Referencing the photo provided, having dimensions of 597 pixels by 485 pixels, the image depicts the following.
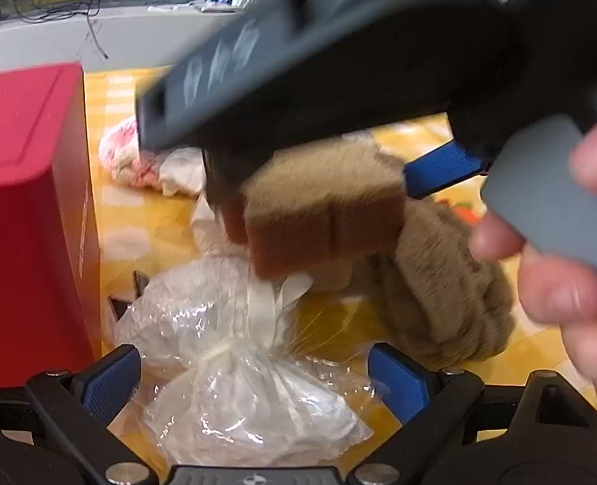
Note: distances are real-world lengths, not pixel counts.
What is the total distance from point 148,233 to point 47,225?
146mm

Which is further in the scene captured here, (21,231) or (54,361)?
(54,361)

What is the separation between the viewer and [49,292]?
12.2cm

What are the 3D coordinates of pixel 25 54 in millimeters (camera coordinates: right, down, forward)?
(-957, -687, 1190)

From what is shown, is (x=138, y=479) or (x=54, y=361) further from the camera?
(x=54, y=361)

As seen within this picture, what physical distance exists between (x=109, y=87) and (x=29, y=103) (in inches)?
13.50

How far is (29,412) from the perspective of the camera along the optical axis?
7.7cm

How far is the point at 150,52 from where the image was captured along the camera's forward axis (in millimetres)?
1411

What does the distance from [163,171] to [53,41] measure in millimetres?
1387

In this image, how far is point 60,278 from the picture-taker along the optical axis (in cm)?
12.0

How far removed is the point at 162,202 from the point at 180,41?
4.622 ft

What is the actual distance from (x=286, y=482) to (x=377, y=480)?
0.048 ft

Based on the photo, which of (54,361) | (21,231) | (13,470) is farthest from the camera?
(54,361)

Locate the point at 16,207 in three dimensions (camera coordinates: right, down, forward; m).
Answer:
(-0.076, -0.010, 0.098)

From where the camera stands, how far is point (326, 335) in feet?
0.71

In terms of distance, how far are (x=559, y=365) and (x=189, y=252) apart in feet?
0.80

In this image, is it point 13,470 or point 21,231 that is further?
point 21,231

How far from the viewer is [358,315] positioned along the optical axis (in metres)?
0.23

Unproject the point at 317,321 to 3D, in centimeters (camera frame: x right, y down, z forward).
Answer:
(1.0, 4.1, 22.3)

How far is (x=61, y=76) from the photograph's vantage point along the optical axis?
0.15 meters

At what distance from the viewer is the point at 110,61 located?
1364 millimetres

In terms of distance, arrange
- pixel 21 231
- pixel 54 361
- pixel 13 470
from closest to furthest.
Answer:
1. pixel 13 470
2. pixel 21 231
3. pixel 54 361

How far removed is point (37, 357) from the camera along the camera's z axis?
137 millimetres
